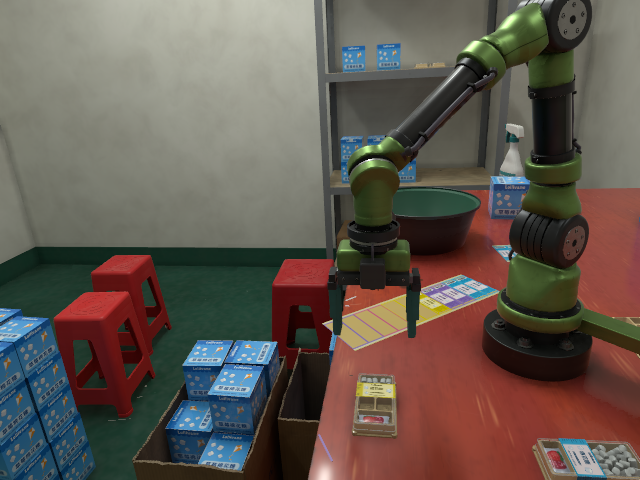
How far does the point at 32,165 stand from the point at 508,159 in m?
3.057

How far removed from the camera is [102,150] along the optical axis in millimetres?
2992

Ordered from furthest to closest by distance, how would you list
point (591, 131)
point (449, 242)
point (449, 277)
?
point (591, 131) → point (449, 242) → point (449, 277)

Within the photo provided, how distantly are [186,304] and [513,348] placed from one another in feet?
7.286

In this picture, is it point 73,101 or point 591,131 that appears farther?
point 73,101

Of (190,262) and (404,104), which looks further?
(190,262)

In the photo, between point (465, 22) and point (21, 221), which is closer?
point (465, 22)

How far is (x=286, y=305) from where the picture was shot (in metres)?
1.788

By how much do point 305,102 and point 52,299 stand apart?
1983mm

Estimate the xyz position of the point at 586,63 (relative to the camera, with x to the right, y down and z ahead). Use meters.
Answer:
(1.429, -0.946, 2.409)

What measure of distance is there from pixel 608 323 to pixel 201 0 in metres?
2.660

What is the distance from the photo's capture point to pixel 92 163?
3036 mm

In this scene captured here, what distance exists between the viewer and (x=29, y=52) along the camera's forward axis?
283.2 cm

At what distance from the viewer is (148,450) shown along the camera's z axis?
3.697ft

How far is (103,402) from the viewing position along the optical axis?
1755 millimetres

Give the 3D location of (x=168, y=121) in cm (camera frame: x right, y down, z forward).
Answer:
(-96.3, -75.3, 285.7)

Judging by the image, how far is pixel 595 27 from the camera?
2.328m

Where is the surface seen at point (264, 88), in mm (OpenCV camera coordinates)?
(-333, -910, 2699)

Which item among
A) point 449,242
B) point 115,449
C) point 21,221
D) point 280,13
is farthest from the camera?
point 21,221

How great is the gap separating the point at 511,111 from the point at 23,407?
259.8 centimetres

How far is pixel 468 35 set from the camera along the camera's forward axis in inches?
96.23

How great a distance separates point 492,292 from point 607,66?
1.846 metres

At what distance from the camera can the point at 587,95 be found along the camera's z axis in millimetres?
2420
